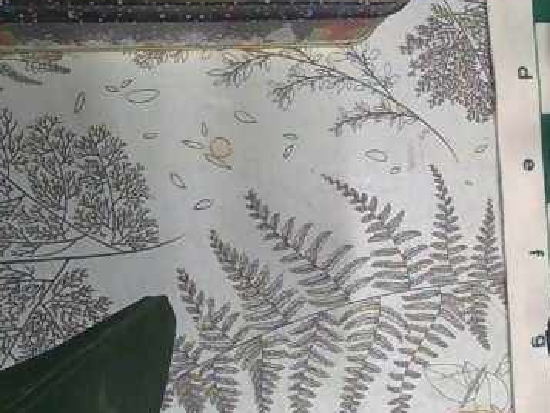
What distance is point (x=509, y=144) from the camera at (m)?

~0.258 meters

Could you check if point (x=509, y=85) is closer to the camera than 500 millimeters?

Yes

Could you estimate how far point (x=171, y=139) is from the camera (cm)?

~24.4 centimeters

